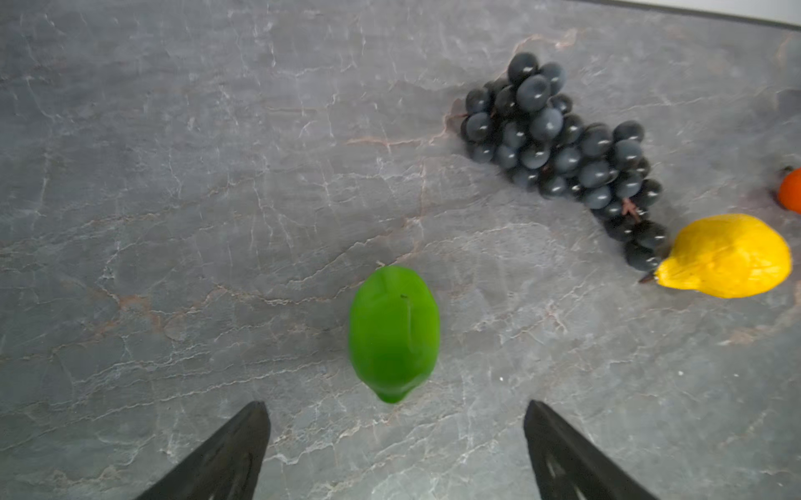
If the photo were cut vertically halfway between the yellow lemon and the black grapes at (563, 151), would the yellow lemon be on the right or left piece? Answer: right
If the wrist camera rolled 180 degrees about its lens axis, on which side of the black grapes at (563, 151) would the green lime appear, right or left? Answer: right
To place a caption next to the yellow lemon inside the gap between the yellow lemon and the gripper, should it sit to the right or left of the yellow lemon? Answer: left
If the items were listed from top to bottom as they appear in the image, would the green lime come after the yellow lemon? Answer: yes
